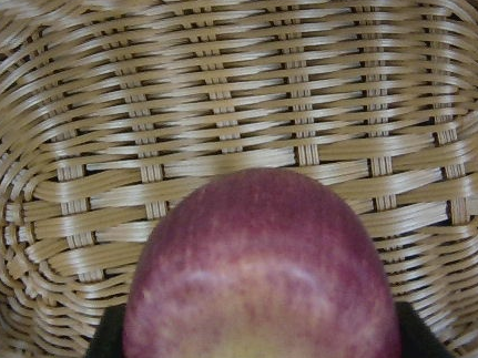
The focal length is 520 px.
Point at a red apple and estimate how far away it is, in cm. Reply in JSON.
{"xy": [261, 304], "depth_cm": 11.8}
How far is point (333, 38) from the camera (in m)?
0.205
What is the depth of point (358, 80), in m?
0.210
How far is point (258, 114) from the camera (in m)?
0.207
